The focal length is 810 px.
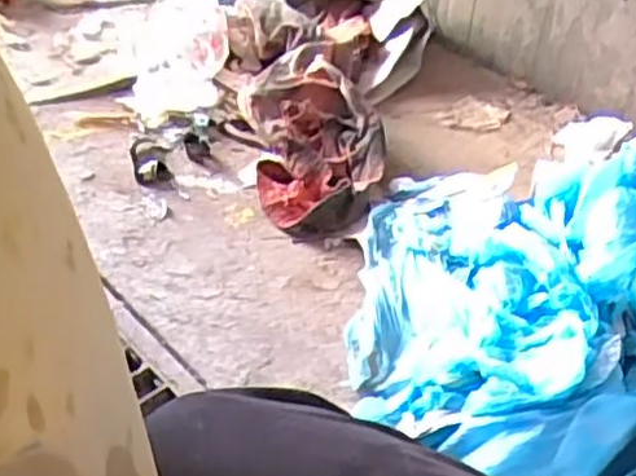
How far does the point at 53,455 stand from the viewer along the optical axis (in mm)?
298

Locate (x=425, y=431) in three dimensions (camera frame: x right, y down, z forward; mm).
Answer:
(121, 218, 917)

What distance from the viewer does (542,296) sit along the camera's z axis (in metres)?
1.038

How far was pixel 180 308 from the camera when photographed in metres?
1.102

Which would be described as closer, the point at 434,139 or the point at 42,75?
the point at 434,139

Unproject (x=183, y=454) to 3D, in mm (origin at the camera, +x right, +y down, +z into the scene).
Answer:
(-80, 129, 485)

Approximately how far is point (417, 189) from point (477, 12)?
1.467ft

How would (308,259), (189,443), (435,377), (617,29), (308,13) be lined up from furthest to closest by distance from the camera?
(308,13)
(617,29)
(308,259)
(435,377)
(189,443)

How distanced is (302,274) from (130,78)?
629 millimetres

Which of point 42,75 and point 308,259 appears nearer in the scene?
point 308,259

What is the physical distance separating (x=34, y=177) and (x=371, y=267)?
32.64 inches

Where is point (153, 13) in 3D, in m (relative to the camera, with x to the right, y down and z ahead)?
(-0.352, -0.481, 1.729)

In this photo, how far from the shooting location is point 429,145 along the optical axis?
4.543 feet

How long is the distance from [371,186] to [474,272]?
0.228 metres

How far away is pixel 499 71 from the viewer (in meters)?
1.504

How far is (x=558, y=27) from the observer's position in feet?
4.661

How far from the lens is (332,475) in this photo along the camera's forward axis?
1.575 feet

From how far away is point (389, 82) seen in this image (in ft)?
4.897

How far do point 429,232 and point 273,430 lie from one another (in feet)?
2.320

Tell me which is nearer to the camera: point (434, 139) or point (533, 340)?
point (533, 340)

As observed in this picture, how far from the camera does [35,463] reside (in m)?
0.291

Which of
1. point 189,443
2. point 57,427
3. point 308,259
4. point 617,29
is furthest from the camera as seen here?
point 617,29

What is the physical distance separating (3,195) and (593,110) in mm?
1274
